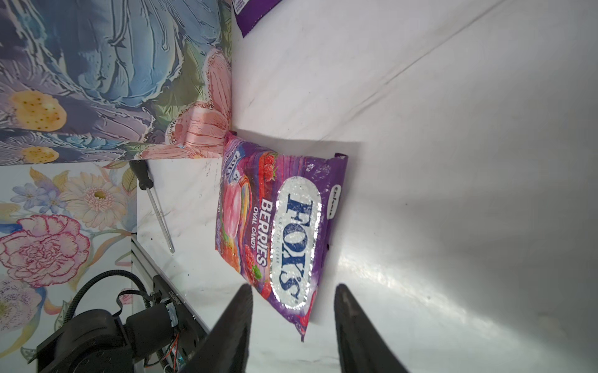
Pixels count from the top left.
Query: Would you say the spot at pixel x=376, y=87 is behind the spot at pixel x=539, y=154, depth-wise, from the camera's view?
Result: yep
Query: Out of the spot at pixel x=248, y=81 and the spot at pixel x=425, y=37, which one is the farther away?
Result: the spot at pixel x=248, y=81
Query: How far does the camera sit from the spot at pixel x=410, y=130?
Result: 4.8 inches
Query: Along the viewing direction, how far away is the spot at pixel x=481, y=356?
Result: 4.1 inches
Query: Looking at this photo, what's the depth of the spot at pixel x=311, y=209?
Result: 5.5 inches
Query: Tell me the distance between the spot at pixel x=539, y=154 and the spot at pixel x=425, y=37.
Result: 3.0 inches
